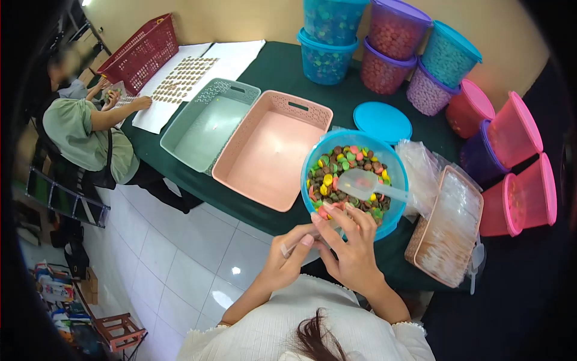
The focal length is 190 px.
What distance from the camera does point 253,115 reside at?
0.525m

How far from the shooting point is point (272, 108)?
0.586m

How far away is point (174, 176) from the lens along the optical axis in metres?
0.532

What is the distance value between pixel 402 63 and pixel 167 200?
1495 millimetres

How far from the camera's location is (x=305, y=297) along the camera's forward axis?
0.276 m

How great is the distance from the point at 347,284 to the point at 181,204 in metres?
1.316

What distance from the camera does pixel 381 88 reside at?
57.5 centimetres

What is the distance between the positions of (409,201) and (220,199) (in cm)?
51.6

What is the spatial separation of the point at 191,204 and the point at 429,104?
1535 mm

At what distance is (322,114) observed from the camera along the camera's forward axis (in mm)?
527

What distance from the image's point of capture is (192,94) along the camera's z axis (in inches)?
26.23

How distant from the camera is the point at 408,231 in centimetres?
44.3

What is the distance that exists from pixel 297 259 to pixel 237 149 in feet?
1.280

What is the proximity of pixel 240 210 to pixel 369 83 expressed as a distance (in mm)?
634

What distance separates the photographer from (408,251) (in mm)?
405

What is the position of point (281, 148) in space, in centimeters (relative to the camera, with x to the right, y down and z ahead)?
(-3.6, -7.7, 54.0)

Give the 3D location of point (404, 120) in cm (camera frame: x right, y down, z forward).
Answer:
(37.0, -18.2, 51.6)

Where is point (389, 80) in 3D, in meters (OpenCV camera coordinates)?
(0.343, -0.336, 0.527)
